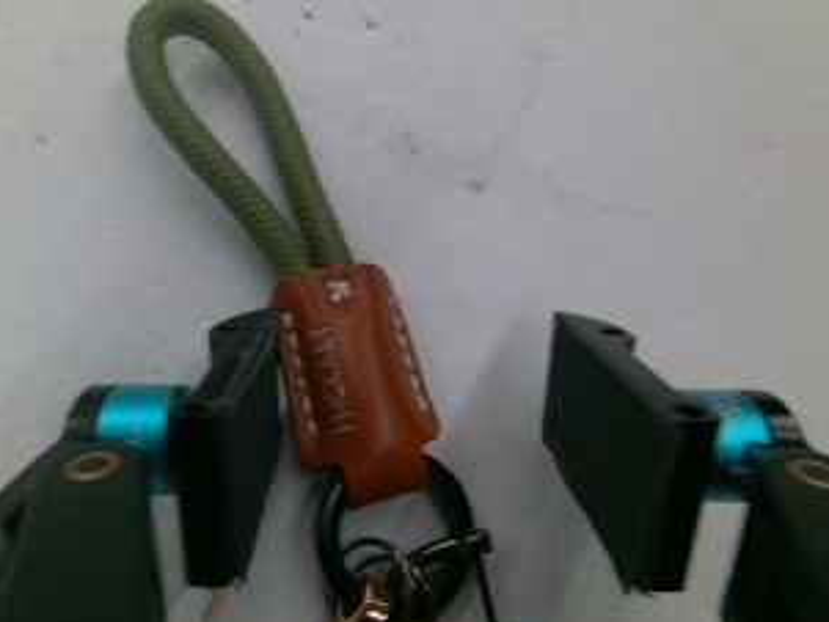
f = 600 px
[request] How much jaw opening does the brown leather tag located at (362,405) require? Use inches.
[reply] 0.9
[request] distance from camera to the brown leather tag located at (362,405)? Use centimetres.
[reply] 9.7
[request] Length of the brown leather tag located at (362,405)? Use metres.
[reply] 0.040
